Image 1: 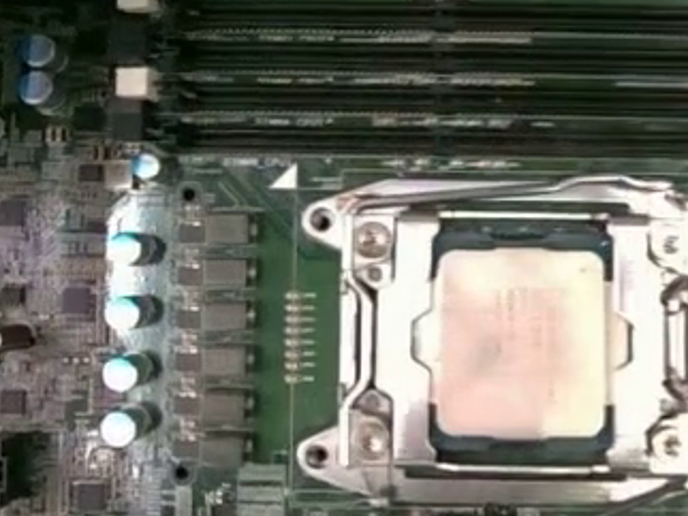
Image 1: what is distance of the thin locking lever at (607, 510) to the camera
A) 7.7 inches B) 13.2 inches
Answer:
A) 7.7 inches
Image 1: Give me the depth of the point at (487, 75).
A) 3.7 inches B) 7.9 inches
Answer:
B) 7.9 inches
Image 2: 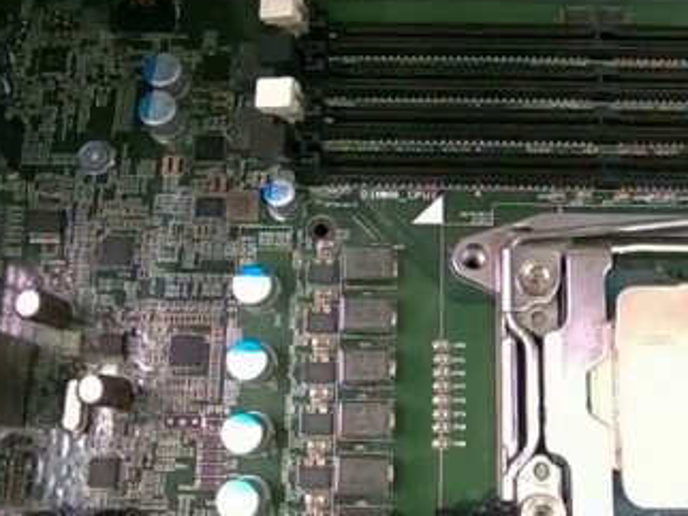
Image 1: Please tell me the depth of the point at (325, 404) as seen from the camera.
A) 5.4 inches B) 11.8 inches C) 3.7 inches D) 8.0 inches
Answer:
D) 8.0 inches
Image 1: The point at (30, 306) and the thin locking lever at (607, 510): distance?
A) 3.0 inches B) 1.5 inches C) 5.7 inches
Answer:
C) 5.7 inches
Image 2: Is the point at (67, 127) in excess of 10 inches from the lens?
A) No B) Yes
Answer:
A) No
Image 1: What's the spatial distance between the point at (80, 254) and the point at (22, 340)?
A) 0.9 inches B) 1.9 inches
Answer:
A) 0.9 inches
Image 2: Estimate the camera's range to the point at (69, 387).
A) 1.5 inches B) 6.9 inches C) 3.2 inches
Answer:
B) 6.9 inches
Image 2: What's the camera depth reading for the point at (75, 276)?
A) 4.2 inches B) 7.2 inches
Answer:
B) 7.2 inches
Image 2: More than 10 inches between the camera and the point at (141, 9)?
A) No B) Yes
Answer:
A) No
